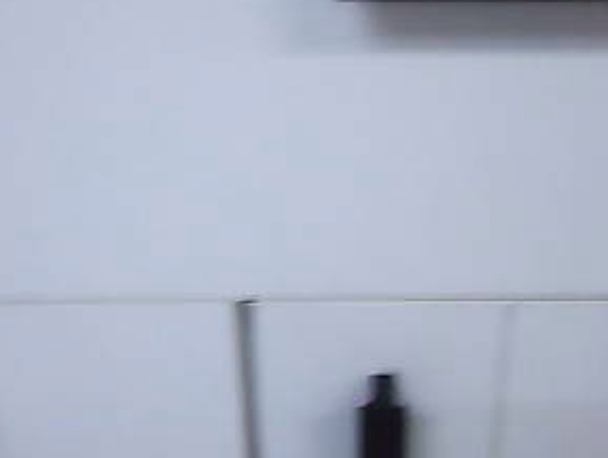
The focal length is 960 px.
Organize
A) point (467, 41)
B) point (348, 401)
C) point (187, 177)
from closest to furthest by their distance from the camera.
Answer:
point (467, 41)
point (187, 177)
point (348, 401)

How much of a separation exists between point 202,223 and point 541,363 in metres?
0.099

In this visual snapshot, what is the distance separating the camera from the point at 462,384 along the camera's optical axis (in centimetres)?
26.4

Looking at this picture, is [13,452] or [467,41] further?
[13,452]

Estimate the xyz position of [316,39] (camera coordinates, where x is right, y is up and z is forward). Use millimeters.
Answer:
(3, 42, 210)

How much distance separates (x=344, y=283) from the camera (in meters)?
0.247

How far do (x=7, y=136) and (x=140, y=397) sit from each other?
0.276ft

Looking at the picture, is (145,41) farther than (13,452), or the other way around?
(13,452)

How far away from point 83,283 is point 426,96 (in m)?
0.100

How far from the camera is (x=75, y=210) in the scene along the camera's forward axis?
23.8 centimetres

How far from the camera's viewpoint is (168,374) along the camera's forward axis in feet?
0.872

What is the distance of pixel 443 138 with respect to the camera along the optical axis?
22.2cm

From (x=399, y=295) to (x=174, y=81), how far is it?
0.262ft

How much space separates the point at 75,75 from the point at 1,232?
4.8 centimetres

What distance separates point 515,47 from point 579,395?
4.23 inches

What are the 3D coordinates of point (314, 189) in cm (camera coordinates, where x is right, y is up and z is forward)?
(0.3, 0.9, 23.1)

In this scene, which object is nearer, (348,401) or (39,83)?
(39,83)

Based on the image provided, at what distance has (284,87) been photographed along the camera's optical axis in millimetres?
217

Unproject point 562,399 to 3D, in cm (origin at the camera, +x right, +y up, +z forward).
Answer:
(7.2, -4.7, 26.7)

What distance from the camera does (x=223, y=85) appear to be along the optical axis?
0.217 metres

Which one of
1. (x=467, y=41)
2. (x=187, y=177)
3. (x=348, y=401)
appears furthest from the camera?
(x=348, y=401)

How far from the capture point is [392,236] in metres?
0.238

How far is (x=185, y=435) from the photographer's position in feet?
0.913
